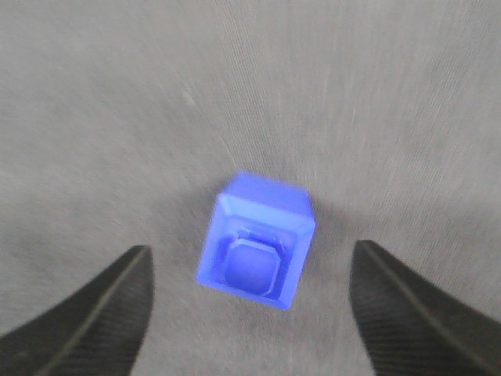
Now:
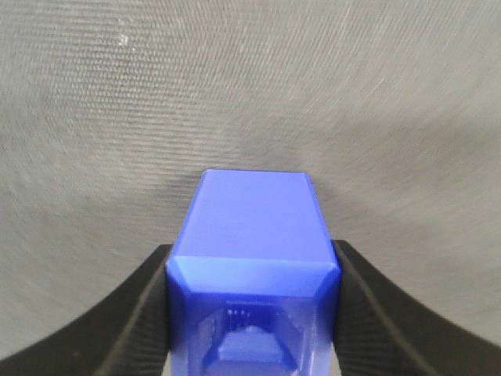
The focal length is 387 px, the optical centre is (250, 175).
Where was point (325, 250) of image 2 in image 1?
moved
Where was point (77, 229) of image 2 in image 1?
[154, 227]
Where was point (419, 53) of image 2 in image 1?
[392, 64]
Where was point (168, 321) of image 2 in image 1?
on the gripper
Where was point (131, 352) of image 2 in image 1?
on the gripper
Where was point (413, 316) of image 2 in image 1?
on the gripper
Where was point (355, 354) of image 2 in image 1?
on the gripper
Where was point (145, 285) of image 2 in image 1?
on the gripper
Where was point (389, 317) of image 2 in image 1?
on the gripper
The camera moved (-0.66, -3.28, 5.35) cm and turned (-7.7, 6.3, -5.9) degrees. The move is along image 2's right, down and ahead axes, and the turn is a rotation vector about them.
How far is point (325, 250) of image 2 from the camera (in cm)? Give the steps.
Same point in image 1: it moved, so can't triangulate
Depth by eye: about 10.7 cm
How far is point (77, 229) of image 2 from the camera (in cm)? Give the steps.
Same point in image 1: (154, 227)
Lens distortion: small
Corrected for the turn = (154, 227) rotated by (7.7, -6.3, 5.9) degrees = (106, 163)
Parallax in y = 163 - 229 = -66 px
Pixels from centre = 163 - 175 = -12 px
Depth = (focal length * move down - pixels from centre * move ahead) / parallax = (387 * (-3.28) - (-12) * 5.35) / (-66) = (-1269.36 - (-64.2)) / (-66) = -1205.16 / (-66) = 18.3 cm
